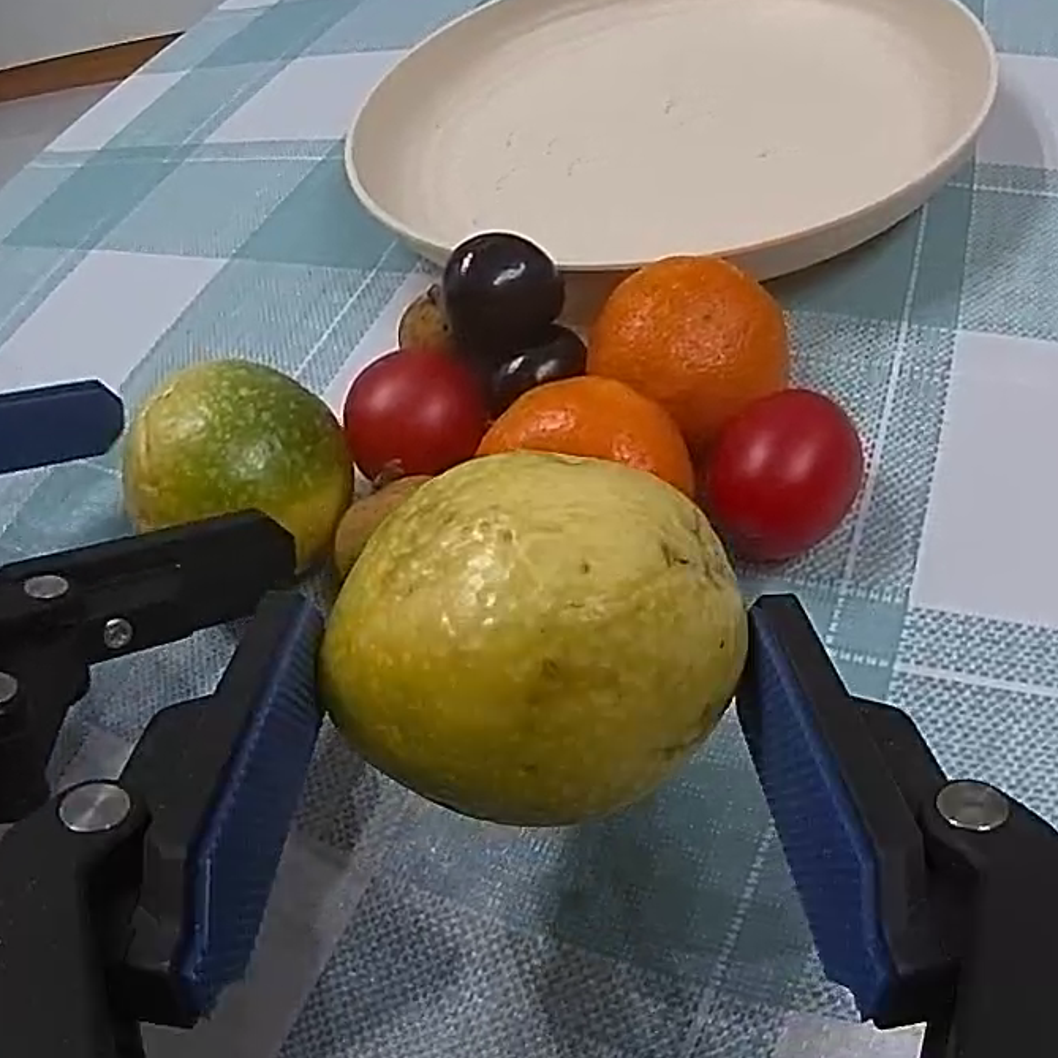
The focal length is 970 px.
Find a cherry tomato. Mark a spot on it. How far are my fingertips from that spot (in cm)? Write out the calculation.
Where the fingertips would meet: at (538, 654), depth ≈ 12.9 cm
Cherry tomato: at (786, 464), depth ≈ 16.5 cm
Forward = object depth - fingertip depth = 16.5 - 12.9 = 3.6 cm
Right of the fingertips ≈ 4.3 cm
Down from the fingertips ≈ -2.3 cm
Distance = √(forward² + right² + down²) = √(3.6² + 4.3² + (-2.3)²) = 6.1 cm
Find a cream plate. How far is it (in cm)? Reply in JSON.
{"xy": [761, 106], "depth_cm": 29.0}
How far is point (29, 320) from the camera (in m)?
0.322
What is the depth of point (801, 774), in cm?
8.6
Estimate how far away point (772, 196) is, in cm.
25.7
